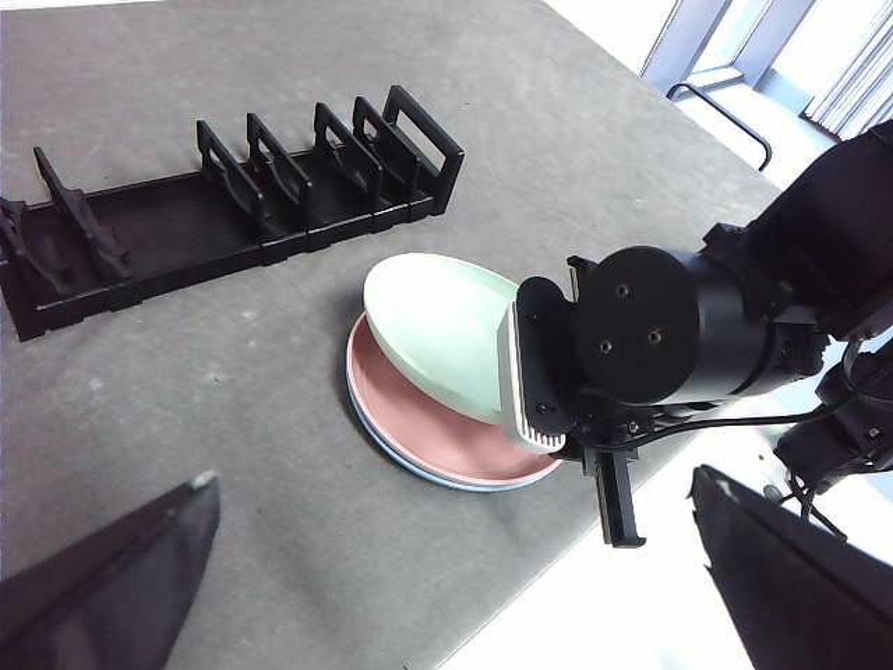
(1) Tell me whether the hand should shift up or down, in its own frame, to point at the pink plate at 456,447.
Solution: down
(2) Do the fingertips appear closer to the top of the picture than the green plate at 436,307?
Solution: no
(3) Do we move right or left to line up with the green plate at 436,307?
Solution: left
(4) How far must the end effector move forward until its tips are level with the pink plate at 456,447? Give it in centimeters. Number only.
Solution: 33.0
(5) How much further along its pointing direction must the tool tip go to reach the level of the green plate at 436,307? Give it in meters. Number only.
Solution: 0.382
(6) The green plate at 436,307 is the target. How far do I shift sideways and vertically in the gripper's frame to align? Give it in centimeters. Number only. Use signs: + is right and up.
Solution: (-1.8, -8.7)
